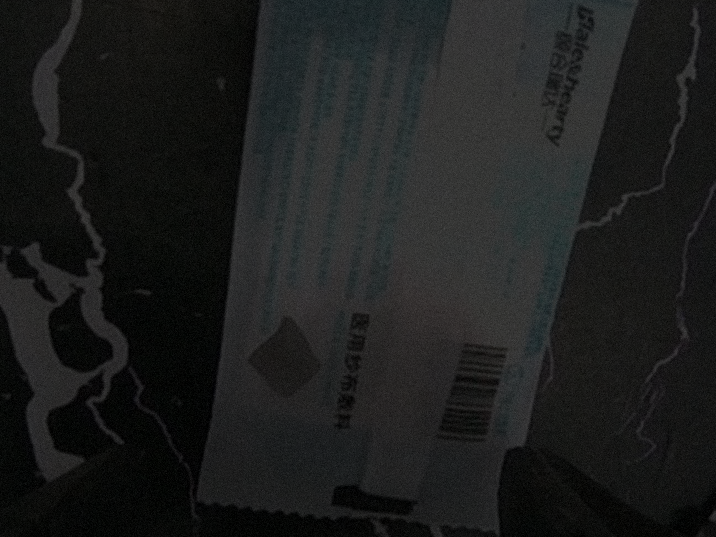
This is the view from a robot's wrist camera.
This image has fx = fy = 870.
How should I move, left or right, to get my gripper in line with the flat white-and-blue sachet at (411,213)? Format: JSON {"estimate": "right"}
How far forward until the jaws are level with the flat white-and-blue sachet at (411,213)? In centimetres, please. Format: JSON {"estimate_cm": 3.2}
